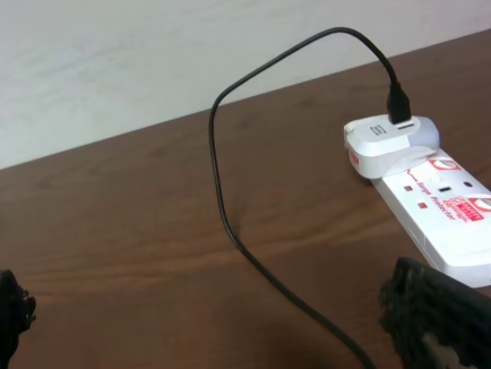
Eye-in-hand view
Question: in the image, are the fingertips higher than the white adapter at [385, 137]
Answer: No.

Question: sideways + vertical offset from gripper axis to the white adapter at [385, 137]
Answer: Right by 0.157 metres, down by 0.036 metres.

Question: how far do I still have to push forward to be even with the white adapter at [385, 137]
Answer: 0.217 metres.

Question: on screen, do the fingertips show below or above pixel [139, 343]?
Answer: Above.

